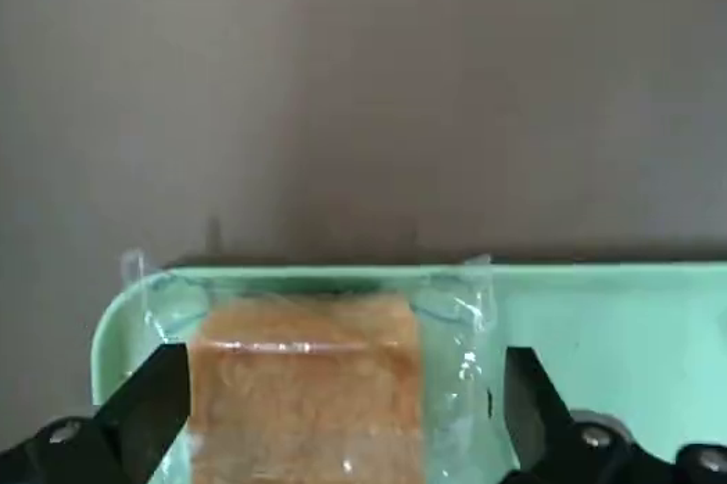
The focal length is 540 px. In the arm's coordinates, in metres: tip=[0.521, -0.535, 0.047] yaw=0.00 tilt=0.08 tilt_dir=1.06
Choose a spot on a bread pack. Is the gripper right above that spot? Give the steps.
Bread pack: pixel (304, 375)
Going straight down, the gripper lands at: (350, 351)
Error right in the image: about -0.014 m
Error up in the image: about -0.007 m
Image right, in the arm's axes = (cos(yaw), sin(yaw)) = (cos(0.00), sin(0.00)) = (1.000, 0.000)
Image up, in the arm's axes = (-sin(yaw), cos(yaw)) = (0.000, 1.000)
Move = error right * image right + error up * image up = -0.014 * (1.000, 0.000) + (-0.007) * (0.000, 1.000) = (-0.014, -0.007) m
Goal = tip + move = (0.521, -0.535) + (-0.014, -0.007) = (0.507, -0.542) m
Distance to move = sqrt((-0.014)^2 + (-0.007)^2) = 0.016 m
Lined up (within 0.02 m)? 0.016 < 0.02, so yes
